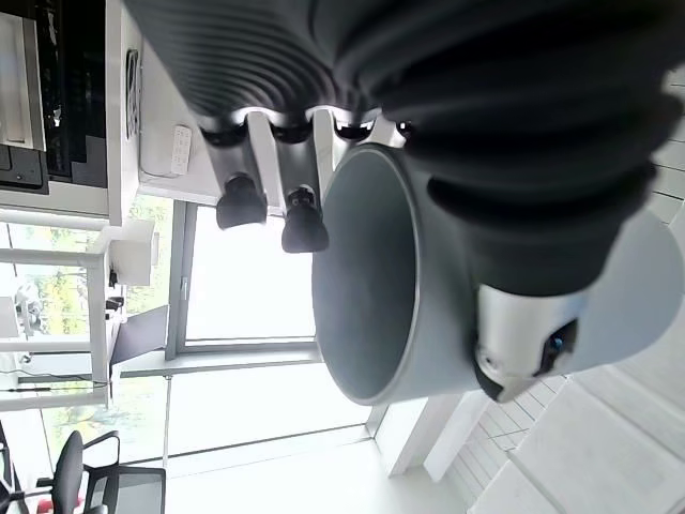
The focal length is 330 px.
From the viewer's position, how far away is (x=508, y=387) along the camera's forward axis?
10.6 centimetres

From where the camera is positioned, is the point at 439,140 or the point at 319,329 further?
the point at 319,329

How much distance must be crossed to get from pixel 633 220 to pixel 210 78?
126mm

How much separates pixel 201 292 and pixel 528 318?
81.97 inches

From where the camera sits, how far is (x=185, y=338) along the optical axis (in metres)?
2.050

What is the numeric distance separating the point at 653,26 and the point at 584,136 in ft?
0.055

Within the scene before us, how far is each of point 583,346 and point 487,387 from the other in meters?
0.039

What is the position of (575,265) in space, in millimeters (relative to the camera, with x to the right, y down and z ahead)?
(48, -2, 73)

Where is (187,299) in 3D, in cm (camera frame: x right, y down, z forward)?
(-92.5, 13.2, 192.0)

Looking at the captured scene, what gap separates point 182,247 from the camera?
5.756 feet

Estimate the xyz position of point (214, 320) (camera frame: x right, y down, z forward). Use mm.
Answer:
(-835, 275, 2074)

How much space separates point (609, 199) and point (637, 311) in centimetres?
8.2

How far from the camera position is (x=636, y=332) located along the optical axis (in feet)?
0.402

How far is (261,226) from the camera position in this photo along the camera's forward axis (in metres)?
0.124

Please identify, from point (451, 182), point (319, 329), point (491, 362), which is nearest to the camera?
point (451, 182)

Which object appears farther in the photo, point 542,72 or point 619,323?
point 619,323

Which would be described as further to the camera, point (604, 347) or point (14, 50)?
point (14, 50)

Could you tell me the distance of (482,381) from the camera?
0.370 ft

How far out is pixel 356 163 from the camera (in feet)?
0.429

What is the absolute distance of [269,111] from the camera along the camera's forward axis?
8.3 cm

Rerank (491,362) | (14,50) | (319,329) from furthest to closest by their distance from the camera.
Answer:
1. (14,50)
2. (319,329)
3. (491,362)

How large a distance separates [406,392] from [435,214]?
0.061 m

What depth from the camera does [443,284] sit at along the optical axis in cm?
9.6
